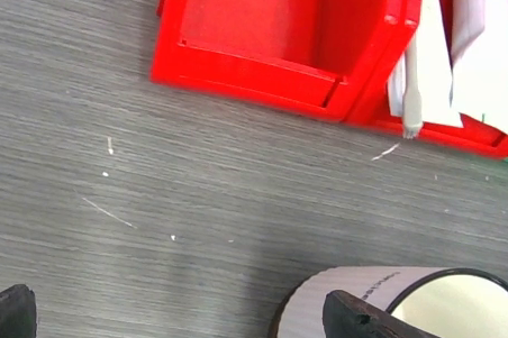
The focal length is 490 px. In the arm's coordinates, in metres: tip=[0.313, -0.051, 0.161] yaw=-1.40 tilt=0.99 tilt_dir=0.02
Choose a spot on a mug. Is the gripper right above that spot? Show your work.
Mug: pixel (455, 302)
Spot straight below the gripper: (127, 293)
Error right in the picture ≈ 0.139 m
Error up in the picture ≈ -0.004 m
Picture right, in the arm's axes = (cos(yaw), sin(yaw)) = (cos(-1.40), sin(-1.40)) = (0.170, -0.985)
Picture up, in the arm's axes = (-sin(yaw), cos(yaw)) = (0.985, 0.170)
Move = error right * picture right + error up * picture up = 0.139 * (0.170, -0.985) + (-0.004) * (0.985, 0.170) = (0.020, -0.138) m
New position = tip + move = (0.313, -0.051) + (0.020, -0.138) = (0.333, -0.189) m
Length of the move = sqrt(0.020^2 + (-0.138)^2) = 0.139 m
Lined up (within 0.02 m)? 0.139 >= 0.02, so no
